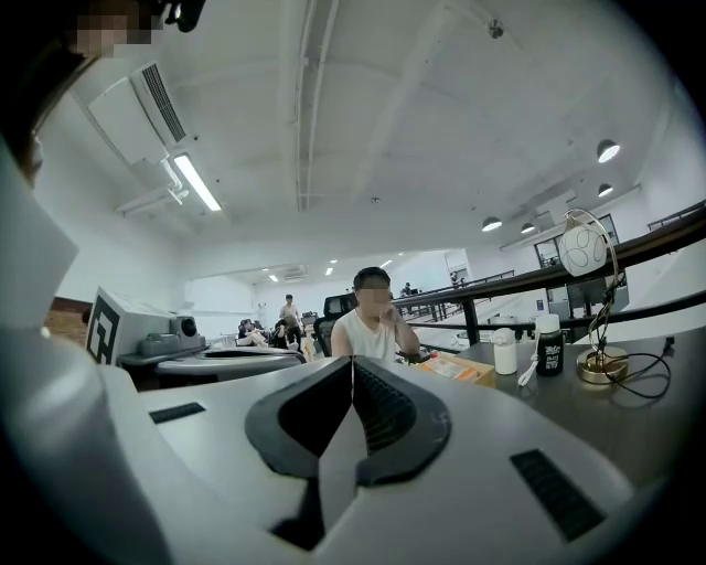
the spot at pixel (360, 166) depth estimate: 2852 mm
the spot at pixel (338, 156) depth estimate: 2542 mm
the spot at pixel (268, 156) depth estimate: 2127 mm
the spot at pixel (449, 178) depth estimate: 3319 mm
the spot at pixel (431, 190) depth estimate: 3771 mm
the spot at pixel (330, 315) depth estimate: 1227 mm
